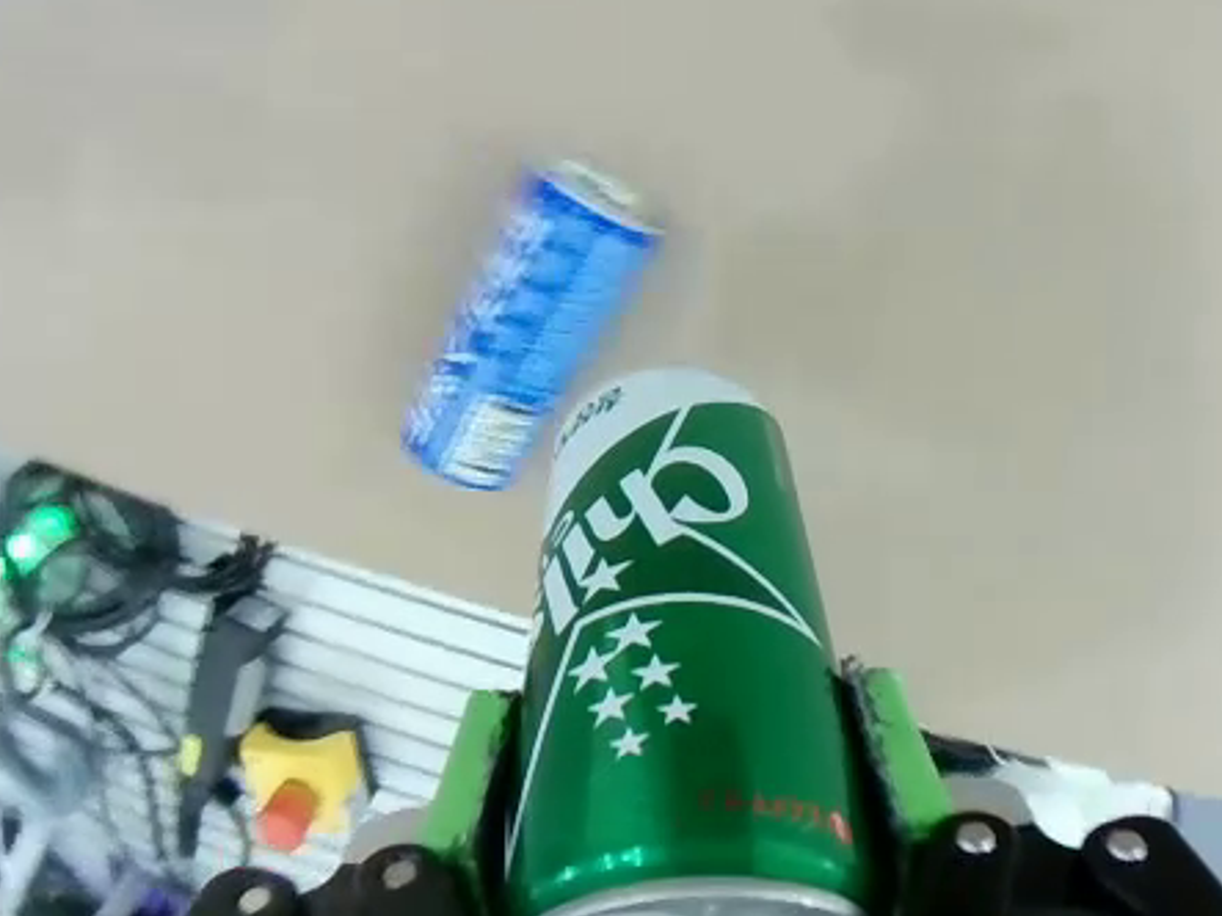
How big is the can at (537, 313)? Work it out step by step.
Physical size ≈ 13.8 cm
Edges: (455, 480), (606, 176)
Apparent size = √((606 − 455)² + (480 − 176)²) = 339 px
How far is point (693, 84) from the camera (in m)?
0.375
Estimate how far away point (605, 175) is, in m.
0.392
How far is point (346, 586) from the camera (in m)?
0.647
